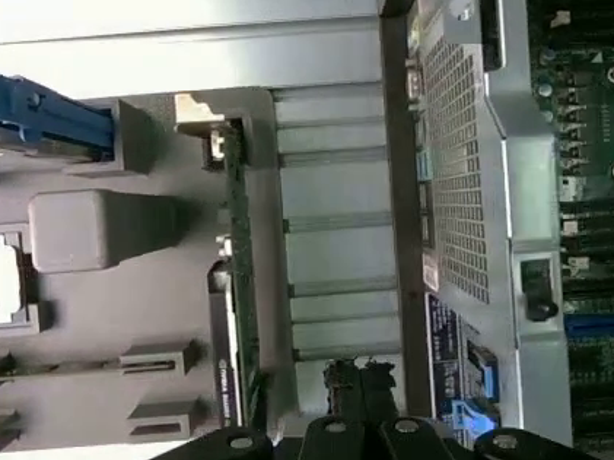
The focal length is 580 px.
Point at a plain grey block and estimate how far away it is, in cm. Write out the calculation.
Location: (85, 230)
Opposite edges: (101, 190), (107, 267)
Span in pixels = √((107 - 101)² + (267 - 190)²) = 77 px
Actual span ≈ 2.7 cm
Depth = focal length · actual span / span in pixels = 580 · 2.7 / 77 = 20.3 cm
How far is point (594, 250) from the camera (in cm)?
32.8
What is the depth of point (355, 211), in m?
0.34
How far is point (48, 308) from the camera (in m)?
0.34
